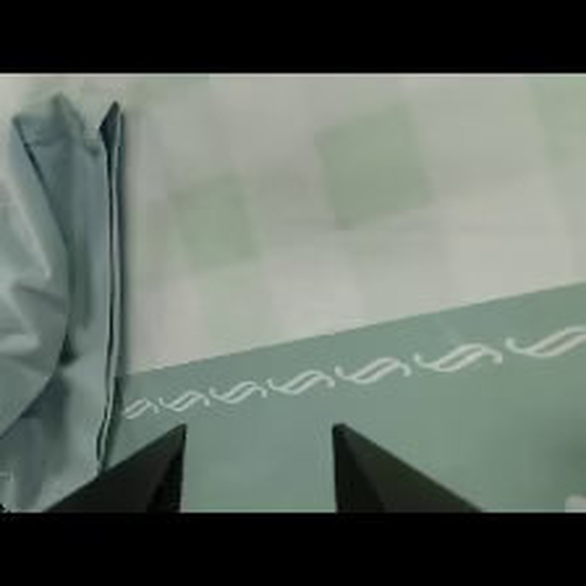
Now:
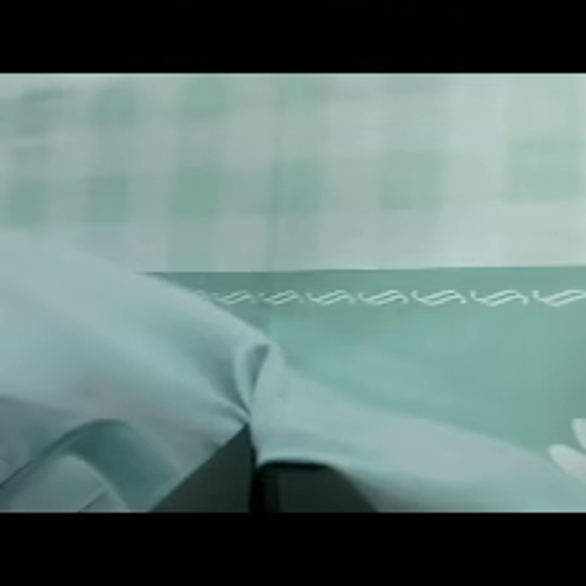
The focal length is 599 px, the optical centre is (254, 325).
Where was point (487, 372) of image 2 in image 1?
hidden
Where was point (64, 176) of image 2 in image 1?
out of view
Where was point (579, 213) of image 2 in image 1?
[453, 233]
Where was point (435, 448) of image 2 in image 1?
out of view
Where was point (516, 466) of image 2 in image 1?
out of view
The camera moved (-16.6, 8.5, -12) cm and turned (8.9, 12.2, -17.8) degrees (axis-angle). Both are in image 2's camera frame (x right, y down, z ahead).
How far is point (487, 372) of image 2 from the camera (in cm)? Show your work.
Match in image 1: hidden, so can't triangulate
Estimated depth ≈ 36.6 cm
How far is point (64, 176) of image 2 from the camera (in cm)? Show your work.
Match in image 1: out of view, so can't triangulate
Estimated depth ≈ 47.9 cm
